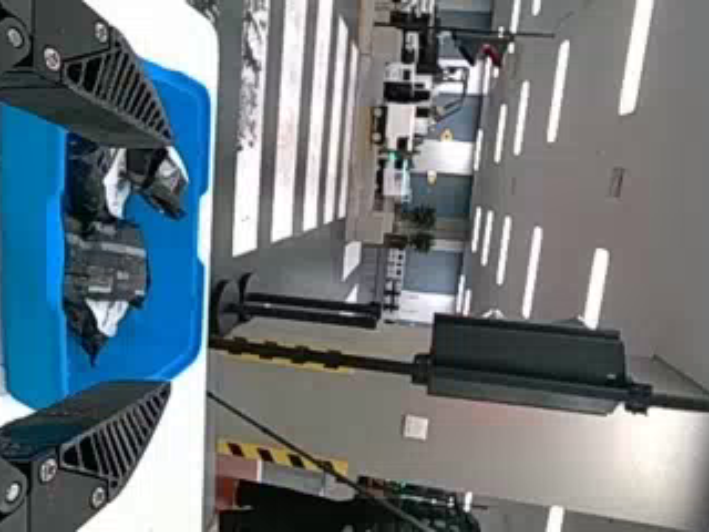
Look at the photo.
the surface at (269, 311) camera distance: 2.75 metres
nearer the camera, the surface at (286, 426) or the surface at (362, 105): the surface at (286, 426)
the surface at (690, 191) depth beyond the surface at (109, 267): 2.72 metres
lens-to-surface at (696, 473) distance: 2.48 metres
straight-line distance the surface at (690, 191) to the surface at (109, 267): 3.65 metres
